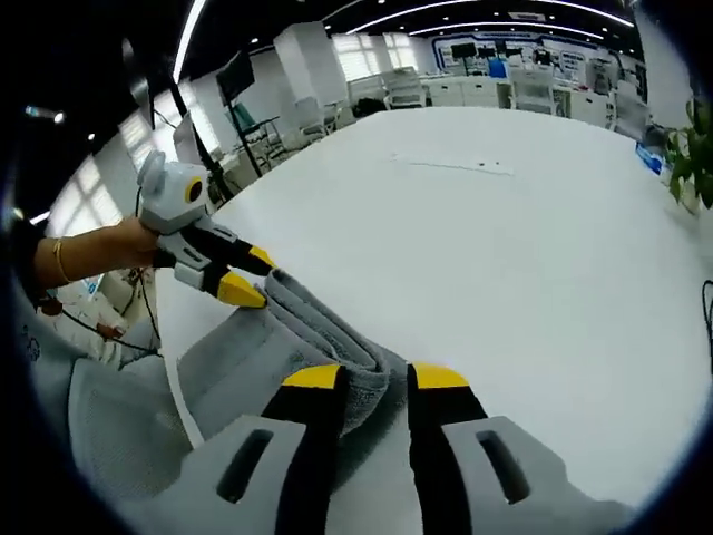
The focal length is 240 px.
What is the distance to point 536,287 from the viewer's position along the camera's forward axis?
7.19 inches

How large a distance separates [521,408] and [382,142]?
659 millimetres

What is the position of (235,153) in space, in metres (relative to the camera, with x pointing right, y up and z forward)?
(-1.391, 1.122, 1.998)

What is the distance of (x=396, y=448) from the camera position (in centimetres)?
12.9

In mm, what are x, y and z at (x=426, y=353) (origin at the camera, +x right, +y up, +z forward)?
(47, -76, 178)

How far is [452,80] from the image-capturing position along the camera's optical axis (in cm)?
189.2

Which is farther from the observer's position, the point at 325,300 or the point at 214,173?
the point at 214,173

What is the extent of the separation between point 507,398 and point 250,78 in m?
2.042

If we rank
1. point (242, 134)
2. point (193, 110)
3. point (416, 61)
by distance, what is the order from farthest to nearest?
point (416, 61) → point (193, 110) → point (242, 134)

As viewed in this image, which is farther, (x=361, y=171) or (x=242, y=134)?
(x=242, y=134)

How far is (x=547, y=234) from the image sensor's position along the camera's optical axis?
8.60 inches

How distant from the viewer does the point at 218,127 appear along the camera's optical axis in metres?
3.343

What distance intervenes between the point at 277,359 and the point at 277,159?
10.339ft

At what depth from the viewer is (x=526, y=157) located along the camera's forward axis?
1.159ft

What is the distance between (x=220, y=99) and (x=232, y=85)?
3152 millimetres

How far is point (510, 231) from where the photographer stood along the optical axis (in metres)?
0.241

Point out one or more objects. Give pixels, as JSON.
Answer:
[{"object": "grey mesh chair", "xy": [111, 435]}]

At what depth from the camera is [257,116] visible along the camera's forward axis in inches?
145.81
